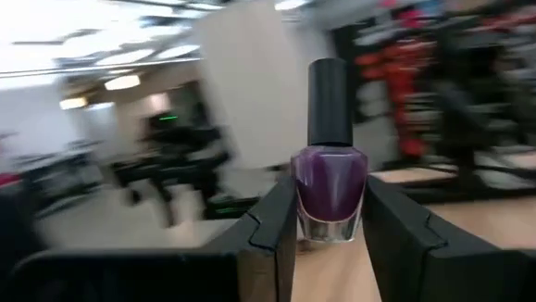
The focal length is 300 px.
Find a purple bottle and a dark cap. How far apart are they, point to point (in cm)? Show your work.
Purple bottle: pixel (330, 166), depth ~ 9.3 cm
Dark cap: pixel (330, 113), depth ~ 9.7 cm
Gap in the image plane ~ 1.7 cm
Depth gap = 9.7 - 9.3 = 0.4 cm
Total distance = sqrt(gap in the image plane**2 + depth gap**2) = sqrt(1.7**2 + 0.4**2) = 1.7 cm
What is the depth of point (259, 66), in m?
0.433
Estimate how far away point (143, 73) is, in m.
4.092
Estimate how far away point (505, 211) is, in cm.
46.2
